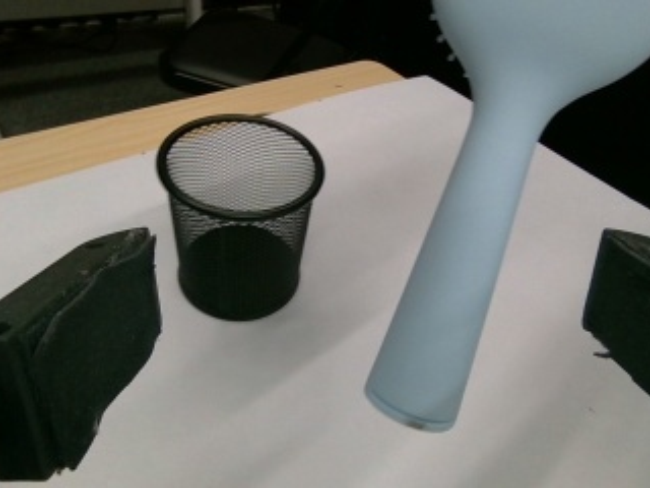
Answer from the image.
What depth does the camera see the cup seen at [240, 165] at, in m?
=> 0.292 m
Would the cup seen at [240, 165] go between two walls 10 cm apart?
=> yes
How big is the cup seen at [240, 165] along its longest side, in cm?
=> 12.8 cm
